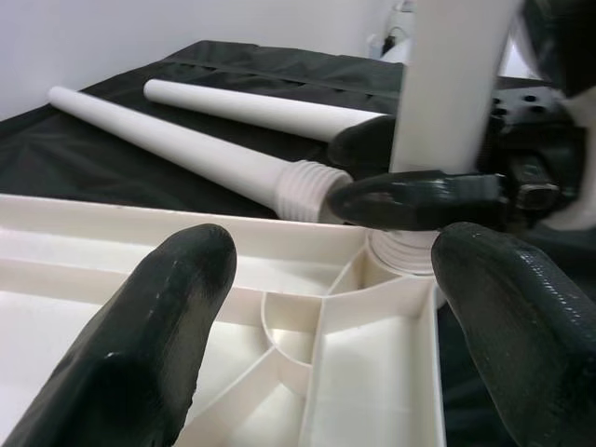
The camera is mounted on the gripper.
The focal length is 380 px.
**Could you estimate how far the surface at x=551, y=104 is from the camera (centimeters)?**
approximately 14.9 cm

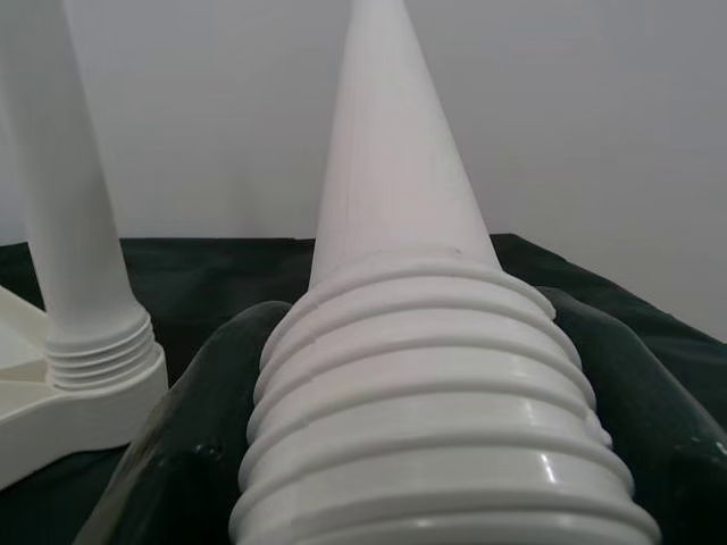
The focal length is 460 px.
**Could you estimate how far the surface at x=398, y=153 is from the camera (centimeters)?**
approximately 8.5 cm

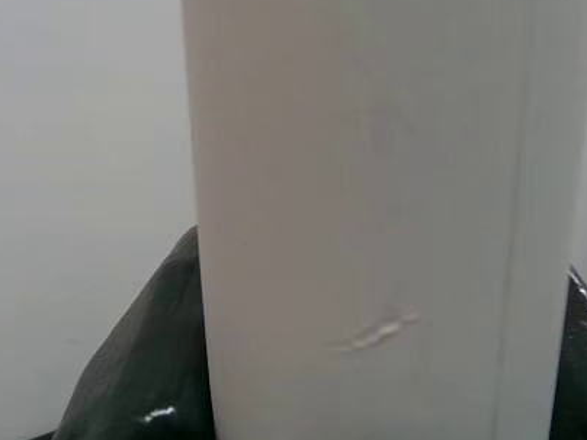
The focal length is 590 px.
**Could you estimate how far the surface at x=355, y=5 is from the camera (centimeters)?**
approximately 5.8 cm

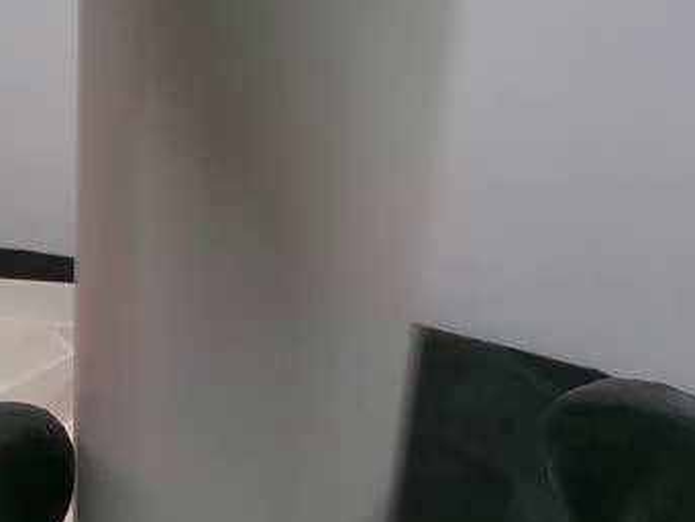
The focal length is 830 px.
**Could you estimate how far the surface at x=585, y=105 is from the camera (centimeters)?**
approximately 52.5 cm

